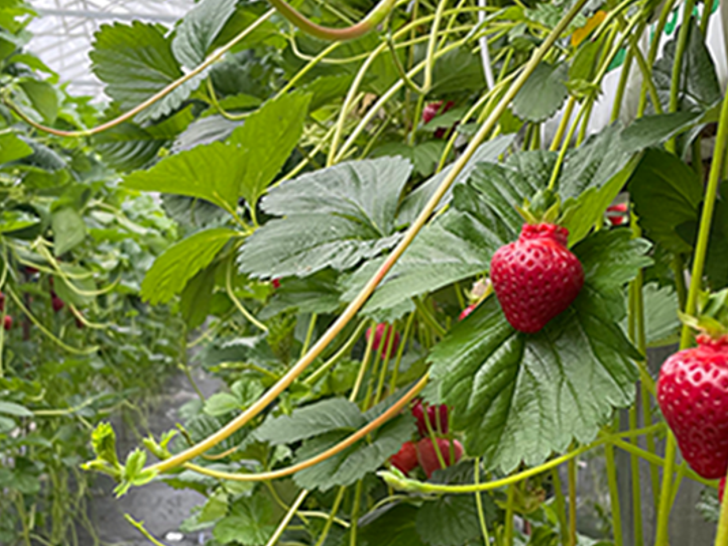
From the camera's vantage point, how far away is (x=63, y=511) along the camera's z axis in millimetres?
2611

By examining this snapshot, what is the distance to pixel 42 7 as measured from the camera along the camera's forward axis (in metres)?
6.52

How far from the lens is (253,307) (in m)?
2.13

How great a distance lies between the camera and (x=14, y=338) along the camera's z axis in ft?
8.49

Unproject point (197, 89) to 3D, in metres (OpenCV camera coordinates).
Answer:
(-0.15, -0.17, 0.77)

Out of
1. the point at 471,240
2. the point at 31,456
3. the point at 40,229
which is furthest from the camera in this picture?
the point at 31,456

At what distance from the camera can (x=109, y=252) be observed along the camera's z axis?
10.2 ft

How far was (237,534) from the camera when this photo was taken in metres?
0.94

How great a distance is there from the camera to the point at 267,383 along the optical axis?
0.99 meters

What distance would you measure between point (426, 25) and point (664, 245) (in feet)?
1.89

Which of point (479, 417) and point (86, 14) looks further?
point (86, 14)

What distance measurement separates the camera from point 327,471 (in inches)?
21.8

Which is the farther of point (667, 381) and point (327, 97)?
point (327, 97)

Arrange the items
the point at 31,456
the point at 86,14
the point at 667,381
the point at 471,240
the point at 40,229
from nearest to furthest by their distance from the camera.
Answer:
the point at 667,381 → the point at 471,240 → the point at 40,229 → the point at 31,456 → the point at 86,14

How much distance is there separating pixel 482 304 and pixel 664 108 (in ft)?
0.58

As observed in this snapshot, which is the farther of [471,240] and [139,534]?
[139,534]

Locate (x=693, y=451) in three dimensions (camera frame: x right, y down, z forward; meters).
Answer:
(0.08, 0.04, 0.20)

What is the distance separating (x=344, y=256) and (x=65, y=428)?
2.23m

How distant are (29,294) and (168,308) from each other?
1544 mm

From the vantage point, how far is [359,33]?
0.91 feet

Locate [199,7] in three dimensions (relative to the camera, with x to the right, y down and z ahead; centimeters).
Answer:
(-14, -24, 74)

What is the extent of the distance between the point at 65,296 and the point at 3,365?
1.02ft

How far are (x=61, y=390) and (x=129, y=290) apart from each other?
43 cm
